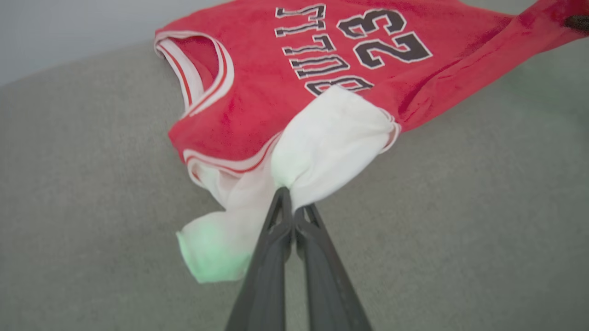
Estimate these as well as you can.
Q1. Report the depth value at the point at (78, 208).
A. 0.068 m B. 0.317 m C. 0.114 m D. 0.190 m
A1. D

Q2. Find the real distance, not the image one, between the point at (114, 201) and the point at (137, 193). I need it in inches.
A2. 0.8 in

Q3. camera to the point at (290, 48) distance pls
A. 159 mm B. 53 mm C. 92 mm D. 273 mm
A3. D

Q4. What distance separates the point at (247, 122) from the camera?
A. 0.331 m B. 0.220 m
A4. B

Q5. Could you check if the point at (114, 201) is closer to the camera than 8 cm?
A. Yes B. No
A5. B

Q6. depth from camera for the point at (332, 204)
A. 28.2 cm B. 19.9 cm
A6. B

